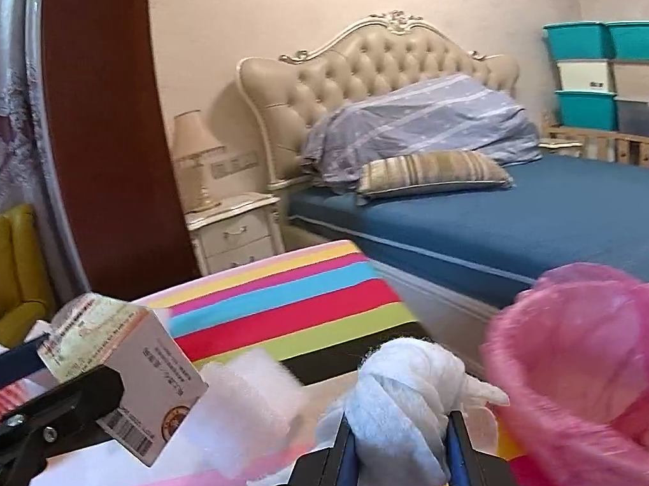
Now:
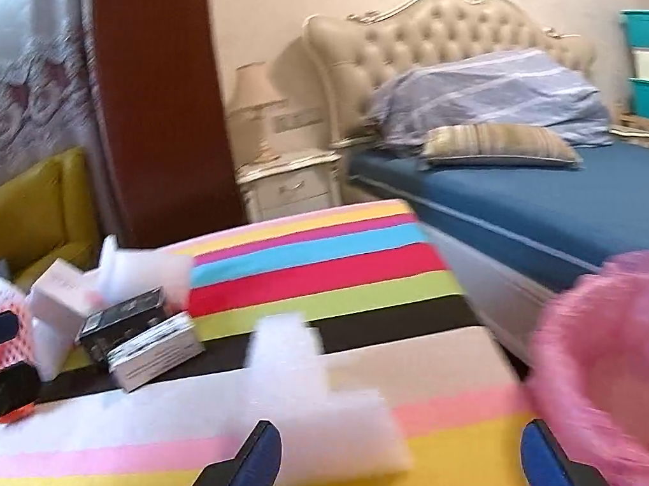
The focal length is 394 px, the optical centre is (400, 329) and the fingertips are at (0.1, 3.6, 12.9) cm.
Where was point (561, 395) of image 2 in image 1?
[512, 388]
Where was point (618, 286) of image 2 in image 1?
[551, 297]
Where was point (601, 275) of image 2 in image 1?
[536, 289]
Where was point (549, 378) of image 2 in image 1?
[501, 381]
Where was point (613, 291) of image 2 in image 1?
[547, 301]
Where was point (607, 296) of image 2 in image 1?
[543, 307]
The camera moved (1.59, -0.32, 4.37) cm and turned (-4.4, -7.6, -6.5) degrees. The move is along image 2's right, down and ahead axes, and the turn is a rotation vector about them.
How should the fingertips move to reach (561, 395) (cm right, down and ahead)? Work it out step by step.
Same point in image 1: (512, 388)
Lens distortion: too large to triangulate
Estimated depth: about 16.8 cm
Right of the camera: about 7.3 cm
Down from the camera: about 3.0 cm
Offset = (right, down, depth) - fingertips = (7.3, 3.0, 16.8) - (0.1, 3.6, 12.9) = (7.2, -0.6, 3.9) cm
Would the fingertips close on that exact spot? no
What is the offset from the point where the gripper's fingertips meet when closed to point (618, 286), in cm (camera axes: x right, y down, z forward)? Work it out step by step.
Same point in image 1: (551, 297)
Lens distortion: too large to triangulate
Estimated depth: about 25.8 cm
Right of the camera: about 16.0 cm
Down from the camera: about -3.2 cm
Offset = (right, down, depth) - fingertips = (16.0, -3.2, 25.8) - (0.1, 3.6, 12.9) = (15.9, -6.8, 12.9) cm
Would the fingertips close on that exact spot? no
